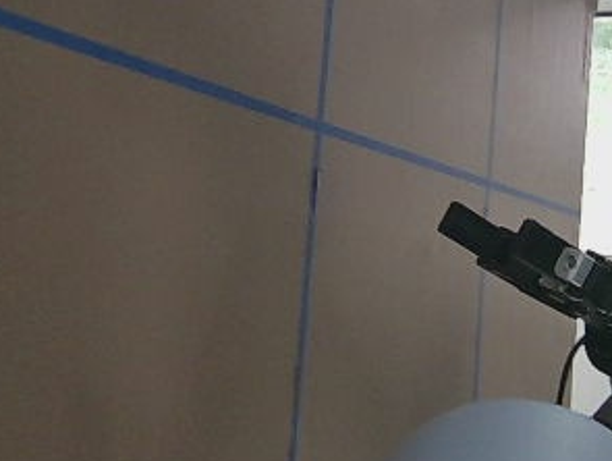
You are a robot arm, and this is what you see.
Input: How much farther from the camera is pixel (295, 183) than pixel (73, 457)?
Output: Around 18.9 cm
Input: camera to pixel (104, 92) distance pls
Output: Around 64.4 cm
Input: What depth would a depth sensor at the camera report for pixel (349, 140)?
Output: Around 90.4 cm
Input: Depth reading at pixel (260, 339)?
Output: Around 80.5 cm
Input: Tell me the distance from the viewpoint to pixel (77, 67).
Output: Around 62.4 cm
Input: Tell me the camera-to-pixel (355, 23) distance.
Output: Around 90.2 cm
